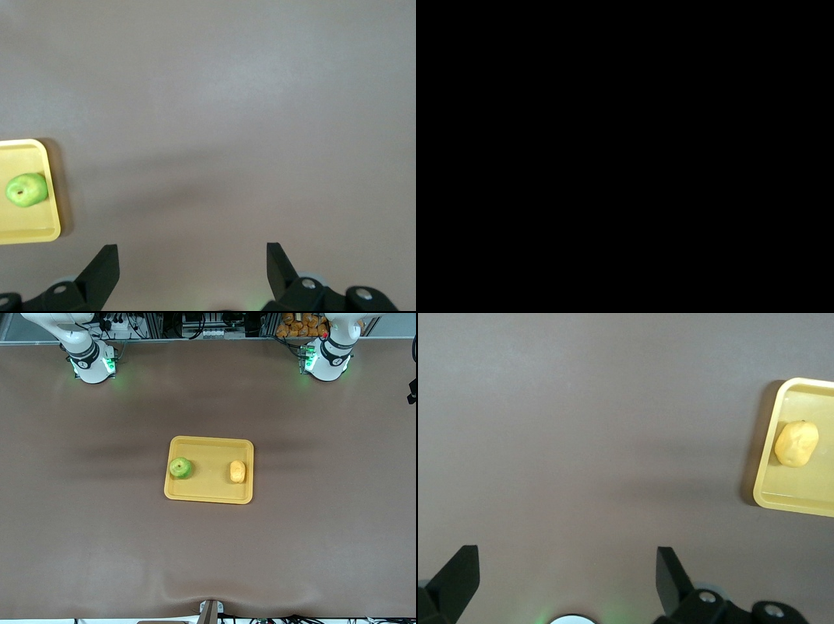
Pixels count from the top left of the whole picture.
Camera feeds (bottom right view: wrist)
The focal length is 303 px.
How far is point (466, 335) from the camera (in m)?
0.60
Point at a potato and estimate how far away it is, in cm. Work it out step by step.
Location: (797, 444)
Edge pixels: (785, 466), (806, 421)
Size in pixels = √((806 − 785)² + (466 − 421)²) = 50 px
True size ≈ 9.0 cm
Depth = focal length × true size ÷ size in pixels = 303 × 9.0 ÷ 50 = 54.5 cm
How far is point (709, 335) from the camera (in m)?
0.58
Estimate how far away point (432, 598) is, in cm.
11.1
